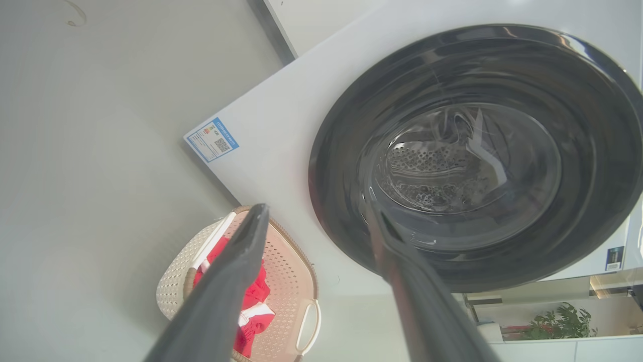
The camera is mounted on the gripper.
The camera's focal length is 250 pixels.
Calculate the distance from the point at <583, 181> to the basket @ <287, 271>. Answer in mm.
About 572 millimetres
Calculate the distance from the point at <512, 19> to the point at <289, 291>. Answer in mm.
About 643 millimetres
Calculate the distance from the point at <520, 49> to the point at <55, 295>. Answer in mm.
About 683 millimetres
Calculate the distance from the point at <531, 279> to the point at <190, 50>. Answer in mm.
About 954 millimetres
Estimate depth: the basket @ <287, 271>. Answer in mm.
About 606 millimetres
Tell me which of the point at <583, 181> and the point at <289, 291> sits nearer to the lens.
The point at <583, 181>
